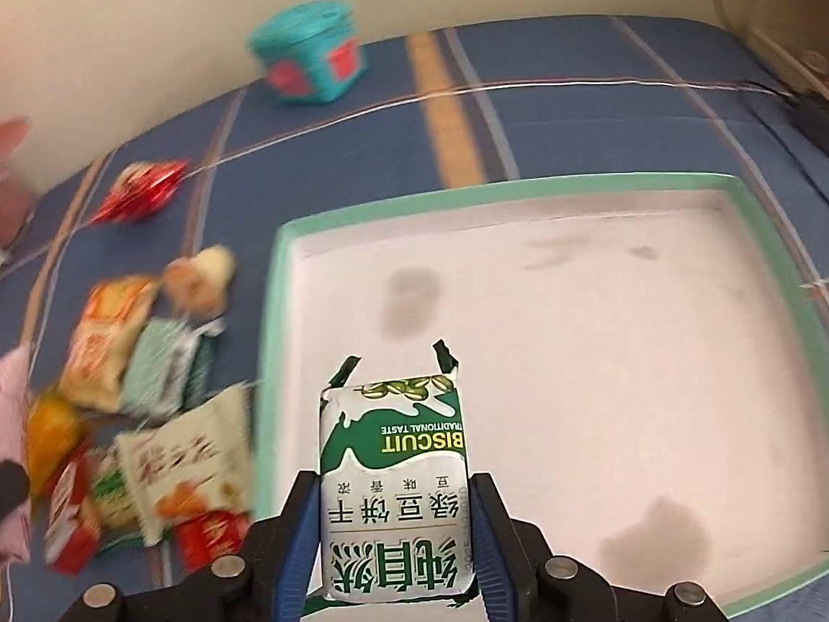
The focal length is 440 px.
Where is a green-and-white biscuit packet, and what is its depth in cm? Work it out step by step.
Position in the image: (395, 478)
Opposite edges: (322, 477), (466, 468)
Apparent size = √((466 - 322)² + (477 - 468)²) = 144 px
True size ≈ 3.7 cm
Distance from the camera = focal length × true size / apparent size = 440 × 3.7 / 144 = 11.3 cm
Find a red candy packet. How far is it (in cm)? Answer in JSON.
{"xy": [147, 185], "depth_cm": 30.9}
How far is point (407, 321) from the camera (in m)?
0.235
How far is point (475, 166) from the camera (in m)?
0.272
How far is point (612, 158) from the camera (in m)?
0.251
